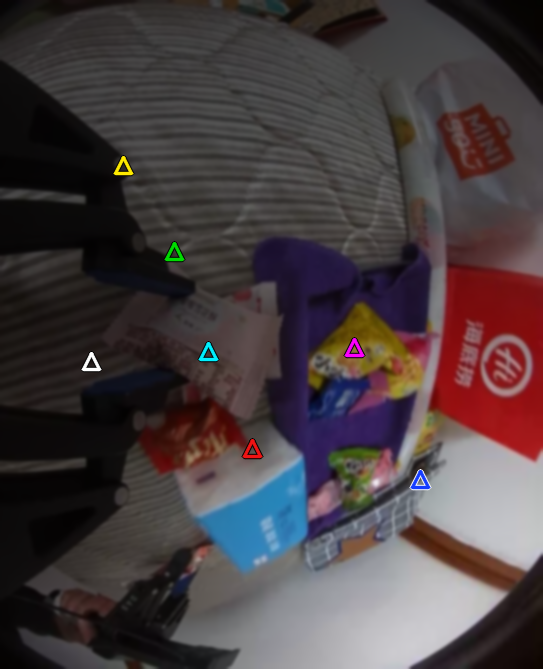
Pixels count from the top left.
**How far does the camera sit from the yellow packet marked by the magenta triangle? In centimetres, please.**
Roughly 18.5 cm

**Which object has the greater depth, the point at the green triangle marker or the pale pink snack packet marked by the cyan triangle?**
The point at the green triangle marker

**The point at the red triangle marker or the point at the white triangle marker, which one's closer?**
The point at the white triangle marker

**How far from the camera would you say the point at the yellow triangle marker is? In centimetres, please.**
Roughly 6.2 cm

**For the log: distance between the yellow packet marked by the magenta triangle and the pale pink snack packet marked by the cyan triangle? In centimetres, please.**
Roughly 12.3 cm

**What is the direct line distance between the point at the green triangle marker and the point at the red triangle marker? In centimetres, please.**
Roughly 14.8 cm

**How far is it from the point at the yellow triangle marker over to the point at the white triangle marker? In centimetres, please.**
Roughly 11.1 cm

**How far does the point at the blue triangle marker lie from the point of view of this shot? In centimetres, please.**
Roughly 32.8 cm

